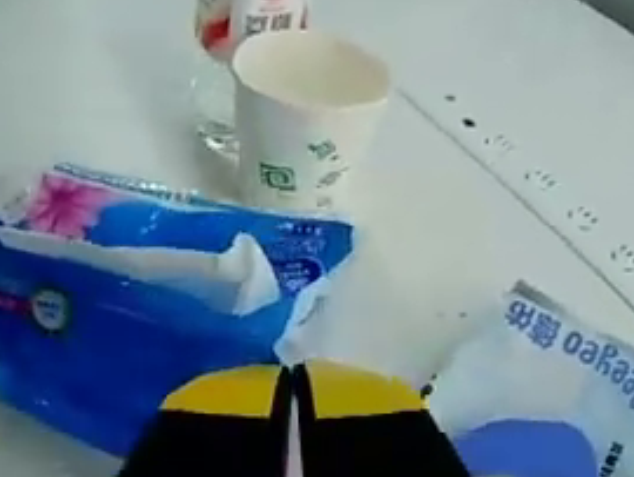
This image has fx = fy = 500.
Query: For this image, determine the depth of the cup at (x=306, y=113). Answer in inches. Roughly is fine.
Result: 8
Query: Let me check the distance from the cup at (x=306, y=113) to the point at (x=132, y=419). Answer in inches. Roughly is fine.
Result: 5
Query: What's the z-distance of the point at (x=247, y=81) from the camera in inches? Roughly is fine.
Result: 8
